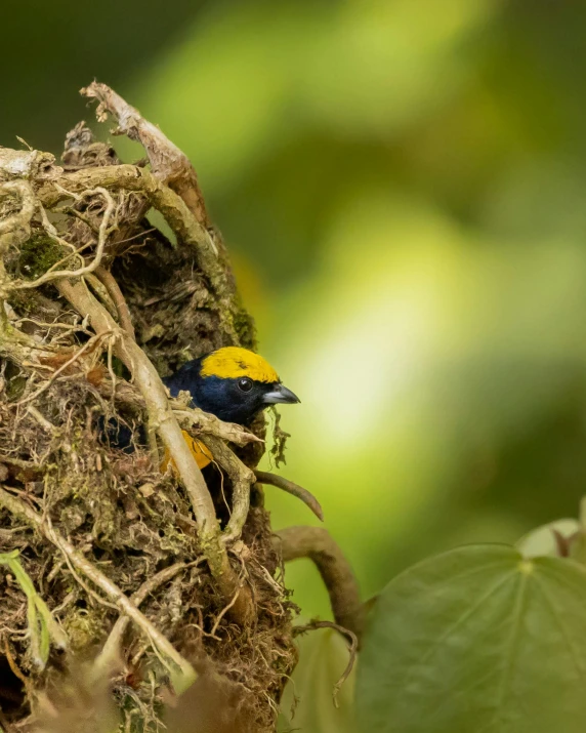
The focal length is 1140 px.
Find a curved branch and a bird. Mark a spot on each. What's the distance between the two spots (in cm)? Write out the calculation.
Curved branch: at (328, 571), depth ≈ 25.9 cm
Bird: at (218, 394), depth ≈ 26.7 cm
Offset in the image plane ≈ 4.7 cm
Depth offset = 26.7 - 25.9 = 0.8 cm
Distance = sqrt(offset in the image plane^2 + depth offset^2) = sqrt(4.7^2 + 0.8^2) = 4.8 cm
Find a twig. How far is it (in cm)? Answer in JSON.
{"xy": [168, 440], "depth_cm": 20.7}
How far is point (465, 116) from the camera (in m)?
0.37
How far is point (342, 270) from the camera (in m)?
0.36
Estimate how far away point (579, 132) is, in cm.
36.2
